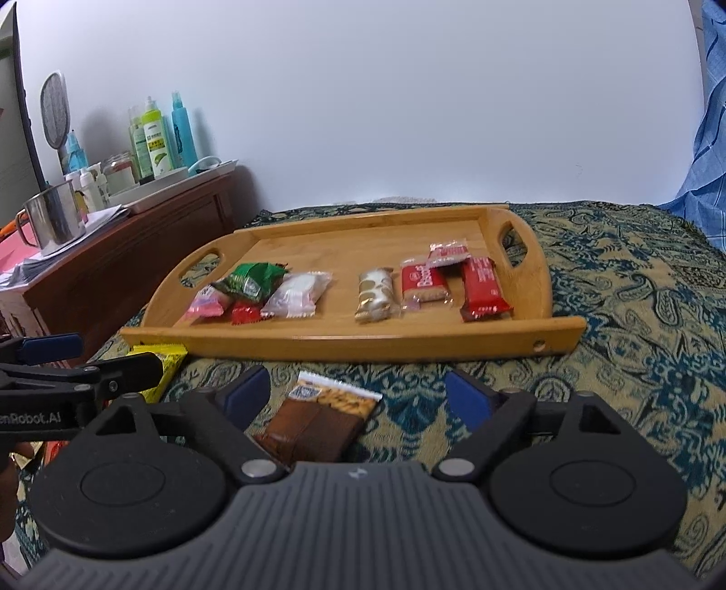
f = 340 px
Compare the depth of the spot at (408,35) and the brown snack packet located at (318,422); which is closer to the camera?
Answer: the brown snack packet located at (318,422)
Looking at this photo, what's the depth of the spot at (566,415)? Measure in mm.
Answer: 71 mm
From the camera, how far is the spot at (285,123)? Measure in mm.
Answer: 620 mm
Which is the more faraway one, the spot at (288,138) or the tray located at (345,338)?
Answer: the spot at (288,138)
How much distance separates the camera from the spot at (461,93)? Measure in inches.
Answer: 20.0 in
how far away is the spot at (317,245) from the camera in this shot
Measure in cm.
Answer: 40.8 cm
